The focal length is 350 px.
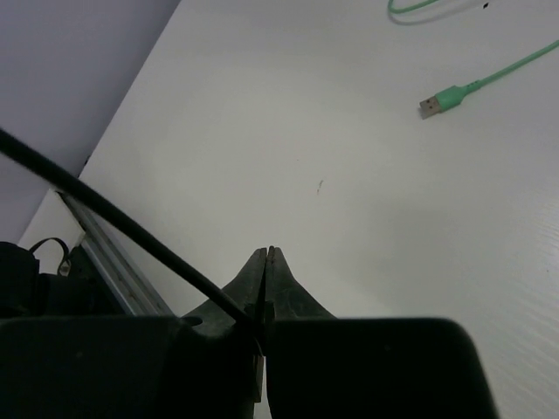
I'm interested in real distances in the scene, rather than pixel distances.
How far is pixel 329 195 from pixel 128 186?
30.9 cm

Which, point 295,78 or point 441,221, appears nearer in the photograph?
point 441,221

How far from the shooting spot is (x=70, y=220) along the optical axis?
518mm

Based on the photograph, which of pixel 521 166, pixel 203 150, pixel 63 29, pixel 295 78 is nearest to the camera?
pixel 521 166

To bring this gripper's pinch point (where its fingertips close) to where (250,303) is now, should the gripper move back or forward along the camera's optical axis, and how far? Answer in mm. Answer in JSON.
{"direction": "back", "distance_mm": 62}

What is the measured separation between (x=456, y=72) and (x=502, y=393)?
0.221m

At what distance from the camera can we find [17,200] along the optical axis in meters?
0.582

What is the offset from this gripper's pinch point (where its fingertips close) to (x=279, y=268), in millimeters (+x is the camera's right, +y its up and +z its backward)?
(5, 0, 32)

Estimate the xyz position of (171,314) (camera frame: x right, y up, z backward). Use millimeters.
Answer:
(-114, -107, -358)

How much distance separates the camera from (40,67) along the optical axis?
20.84 inches

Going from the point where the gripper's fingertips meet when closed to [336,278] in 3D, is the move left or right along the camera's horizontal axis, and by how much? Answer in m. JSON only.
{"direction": "right", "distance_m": 0.048}

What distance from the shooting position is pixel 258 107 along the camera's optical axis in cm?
37.6

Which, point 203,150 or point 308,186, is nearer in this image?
point 308,186

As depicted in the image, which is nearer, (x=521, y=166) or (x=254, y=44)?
(x=521, y=166)

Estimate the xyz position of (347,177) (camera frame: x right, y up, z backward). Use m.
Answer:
(0.055, 0.029, -0.290)

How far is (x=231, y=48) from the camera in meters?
0.437

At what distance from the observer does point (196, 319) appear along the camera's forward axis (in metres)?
0.074

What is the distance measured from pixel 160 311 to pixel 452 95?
340 mm

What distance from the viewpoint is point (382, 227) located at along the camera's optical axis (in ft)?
0.852

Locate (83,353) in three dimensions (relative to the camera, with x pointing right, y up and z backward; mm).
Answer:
(-18, -13, -31)

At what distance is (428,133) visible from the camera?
26.1 cm

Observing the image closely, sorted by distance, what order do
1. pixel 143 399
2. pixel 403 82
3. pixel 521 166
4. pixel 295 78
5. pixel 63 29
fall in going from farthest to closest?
pixel 63 29
pixel 295 78
pixel 403 82
pixel 521 166
pixel 143 399

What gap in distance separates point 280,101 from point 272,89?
0.076 ft

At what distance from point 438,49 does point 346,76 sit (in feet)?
0.263

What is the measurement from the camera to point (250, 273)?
0.111 meters

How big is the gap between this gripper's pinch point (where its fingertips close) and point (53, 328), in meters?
0.117

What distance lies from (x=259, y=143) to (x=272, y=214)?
0.083m
